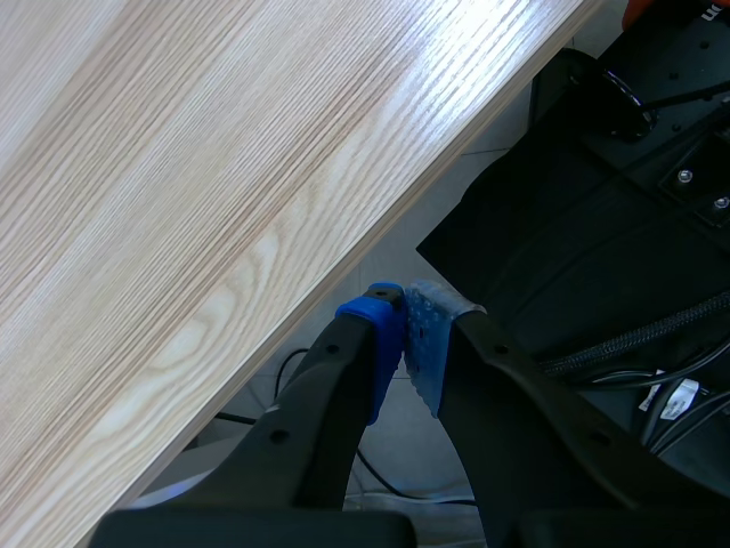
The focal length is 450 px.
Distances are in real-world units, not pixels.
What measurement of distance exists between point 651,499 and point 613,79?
1.199 feet

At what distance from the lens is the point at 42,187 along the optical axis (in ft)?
0.834

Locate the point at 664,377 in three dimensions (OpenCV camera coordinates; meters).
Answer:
(0.206, 0.066, 0.309)

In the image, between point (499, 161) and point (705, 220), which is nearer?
point (705, 220)

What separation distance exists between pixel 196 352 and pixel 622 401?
30.2 cm

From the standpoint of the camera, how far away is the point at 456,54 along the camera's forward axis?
6.94 inches

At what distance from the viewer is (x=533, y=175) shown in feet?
1.245

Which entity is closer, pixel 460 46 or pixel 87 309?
pixel 460 46

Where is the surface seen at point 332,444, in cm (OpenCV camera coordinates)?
(-0.6, 2.6, 7.2)

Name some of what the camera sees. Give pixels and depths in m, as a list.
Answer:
- table (172,172): 0.221 m

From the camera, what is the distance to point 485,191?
0.392 meters

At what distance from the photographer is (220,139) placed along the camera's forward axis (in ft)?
0.698

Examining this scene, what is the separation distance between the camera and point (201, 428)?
20.6 cm

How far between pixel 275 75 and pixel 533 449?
196 mm

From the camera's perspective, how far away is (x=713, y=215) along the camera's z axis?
0.321m

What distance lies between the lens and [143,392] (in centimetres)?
21.1

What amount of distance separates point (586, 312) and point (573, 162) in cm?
12.4

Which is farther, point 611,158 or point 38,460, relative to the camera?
point 611,158
